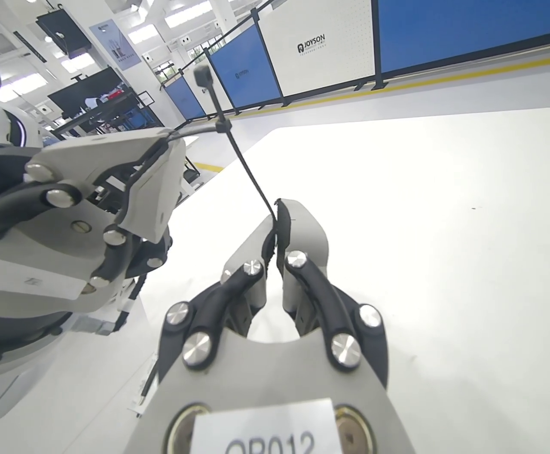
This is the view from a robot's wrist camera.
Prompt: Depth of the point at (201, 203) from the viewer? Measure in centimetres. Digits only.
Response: 48.1

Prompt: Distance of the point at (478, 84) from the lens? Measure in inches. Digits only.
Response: 52.1

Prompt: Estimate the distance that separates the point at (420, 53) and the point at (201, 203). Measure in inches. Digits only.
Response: 87.9

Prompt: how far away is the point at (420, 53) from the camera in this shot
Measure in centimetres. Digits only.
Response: 163.3

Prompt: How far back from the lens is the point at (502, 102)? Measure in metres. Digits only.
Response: 1.155

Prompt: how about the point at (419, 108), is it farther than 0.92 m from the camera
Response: yes

